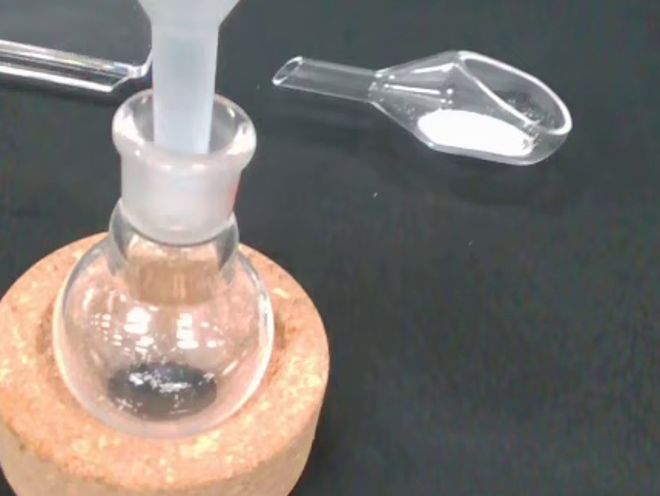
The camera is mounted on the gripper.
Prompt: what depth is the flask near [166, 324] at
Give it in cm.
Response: 19.3

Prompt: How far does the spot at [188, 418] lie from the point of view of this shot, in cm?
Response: 19.8

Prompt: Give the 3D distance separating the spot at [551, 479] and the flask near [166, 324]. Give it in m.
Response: 0.112

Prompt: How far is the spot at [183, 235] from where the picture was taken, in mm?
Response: 182

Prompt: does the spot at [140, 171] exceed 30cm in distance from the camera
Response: Nope.

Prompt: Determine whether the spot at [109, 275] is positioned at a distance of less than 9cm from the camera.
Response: Nope.

